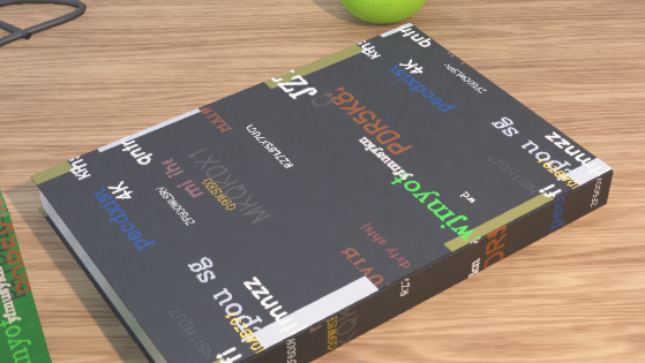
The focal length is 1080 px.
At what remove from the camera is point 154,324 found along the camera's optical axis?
1.506 ft

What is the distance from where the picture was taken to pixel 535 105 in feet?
1.996

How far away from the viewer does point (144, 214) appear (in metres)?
0.511

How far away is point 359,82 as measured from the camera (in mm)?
589

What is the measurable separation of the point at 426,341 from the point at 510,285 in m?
0.054

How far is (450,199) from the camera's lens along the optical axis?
516mm

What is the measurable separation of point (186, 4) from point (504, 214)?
0.287 meters

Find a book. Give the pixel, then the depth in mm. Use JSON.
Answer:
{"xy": [312, 210], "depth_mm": 512}

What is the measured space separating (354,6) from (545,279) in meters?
0.226

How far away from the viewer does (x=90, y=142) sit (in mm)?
590

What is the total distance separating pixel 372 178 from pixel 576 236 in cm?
10.3

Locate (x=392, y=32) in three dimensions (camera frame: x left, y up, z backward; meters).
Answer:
(-0.041, 0.086, -0.625)

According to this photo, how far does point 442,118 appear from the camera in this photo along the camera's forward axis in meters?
0.564

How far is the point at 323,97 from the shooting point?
57.9 cm

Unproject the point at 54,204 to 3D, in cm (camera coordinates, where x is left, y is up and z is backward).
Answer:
(12.9, -1.1, -51.8)
